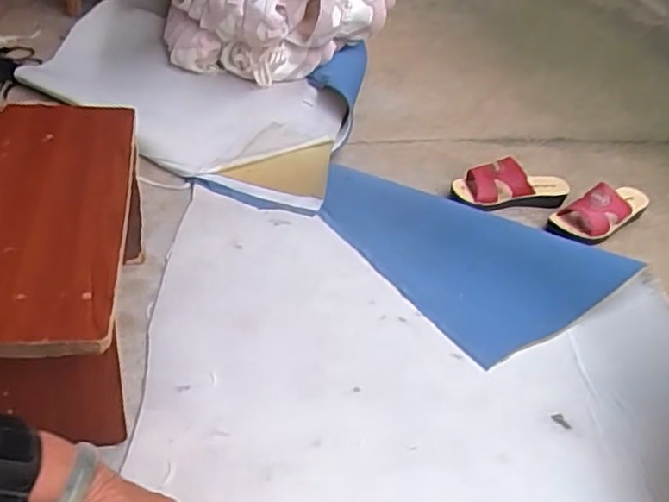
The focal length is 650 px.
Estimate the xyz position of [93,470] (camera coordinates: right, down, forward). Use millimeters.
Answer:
(-146, 133, 384)

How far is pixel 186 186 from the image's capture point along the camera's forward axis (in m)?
1.202

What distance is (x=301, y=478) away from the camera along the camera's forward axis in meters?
0.775

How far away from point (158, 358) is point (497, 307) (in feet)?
1.694

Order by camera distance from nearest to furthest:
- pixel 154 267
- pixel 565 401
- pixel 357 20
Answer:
pixel 565 401 < pixel 154 267 < pixel 357 20

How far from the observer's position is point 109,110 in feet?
2.928

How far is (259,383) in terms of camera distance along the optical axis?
2.867ft

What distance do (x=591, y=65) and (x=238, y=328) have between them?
1184 mm

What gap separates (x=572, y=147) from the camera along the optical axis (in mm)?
1426

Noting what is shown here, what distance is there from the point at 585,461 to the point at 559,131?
0.834m

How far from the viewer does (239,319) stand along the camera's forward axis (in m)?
0.964

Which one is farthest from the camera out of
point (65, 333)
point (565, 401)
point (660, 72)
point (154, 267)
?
point (660, 72)

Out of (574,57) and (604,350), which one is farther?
(574,57)

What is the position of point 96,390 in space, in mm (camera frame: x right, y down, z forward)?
(-272, 159, 723)

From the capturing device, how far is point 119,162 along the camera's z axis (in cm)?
79.0

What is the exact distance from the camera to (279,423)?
82.8cm

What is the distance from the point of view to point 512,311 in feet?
3.292

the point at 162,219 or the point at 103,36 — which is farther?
the point at 103,36

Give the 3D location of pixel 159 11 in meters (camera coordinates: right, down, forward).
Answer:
(-0.447, -0.612, 1.627)

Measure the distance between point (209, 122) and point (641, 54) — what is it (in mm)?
1123

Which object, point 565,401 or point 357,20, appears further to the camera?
point 357,20

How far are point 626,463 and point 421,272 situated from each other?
0.402 metres

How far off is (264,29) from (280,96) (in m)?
0.144
